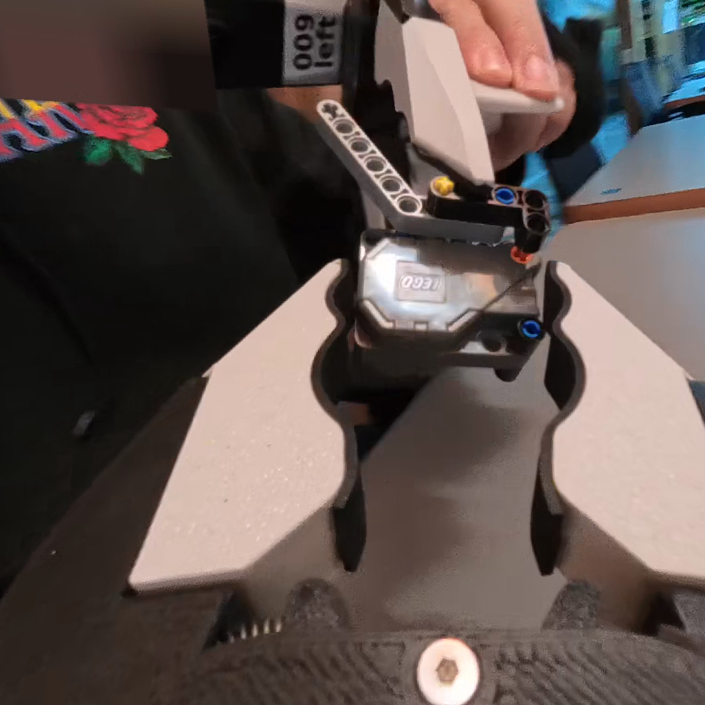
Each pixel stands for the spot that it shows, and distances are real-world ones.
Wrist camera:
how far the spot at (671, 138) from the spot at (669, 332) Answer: 108.2 centimetres
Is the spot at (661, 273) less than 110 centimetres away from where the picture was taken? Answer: Yes
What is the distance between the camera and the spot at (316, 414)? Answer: 8.7 centimetres
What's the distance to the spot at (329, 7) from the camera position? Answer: 22.5 centimetres
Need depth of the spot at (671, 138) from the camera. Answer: 112.7 centimetres
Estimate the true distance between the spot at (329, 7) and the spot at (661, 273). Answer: 39.7 centimetres
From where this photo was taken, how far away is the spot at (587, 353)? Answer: 9.0 centimetres
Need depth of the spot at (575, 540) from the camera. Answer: 6.7 centimetres
